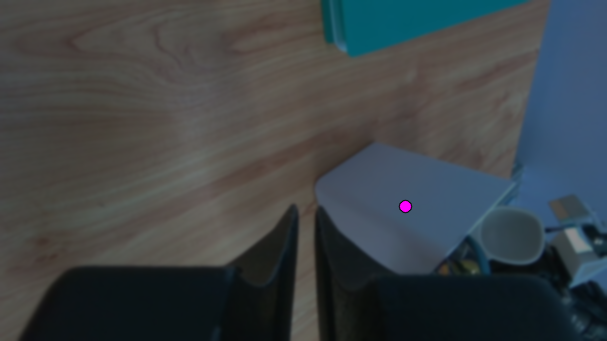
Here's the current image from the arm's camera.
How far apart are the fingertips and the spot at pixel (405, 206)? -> 11.1cm
